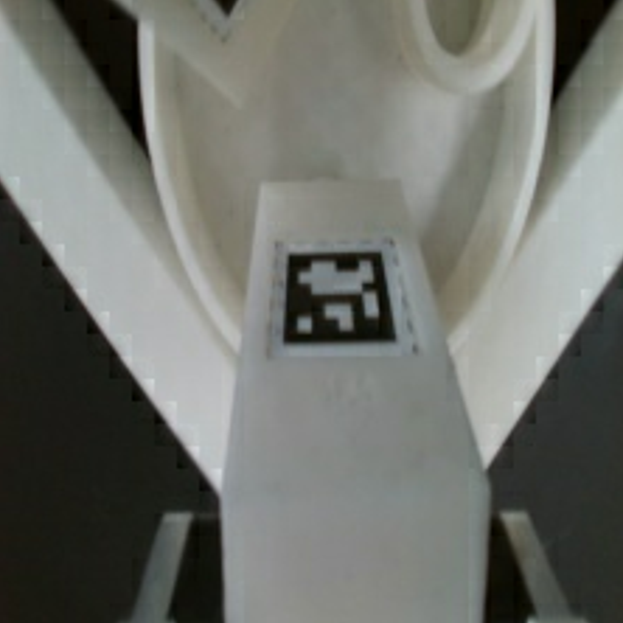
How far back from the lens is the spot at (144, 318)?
4.8 inches.

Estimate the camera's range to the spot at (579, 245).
4.6 inches.

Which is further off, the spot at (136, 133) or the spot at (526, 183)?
The spot at (136, 133).

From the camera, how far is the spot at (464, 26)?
4.9 inches.

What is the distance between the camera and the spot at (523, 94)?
4.5 inches.

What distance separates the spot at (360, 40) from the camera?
5.1 inches.

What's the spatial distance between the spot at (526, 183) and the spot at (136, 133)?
4.5 inches.

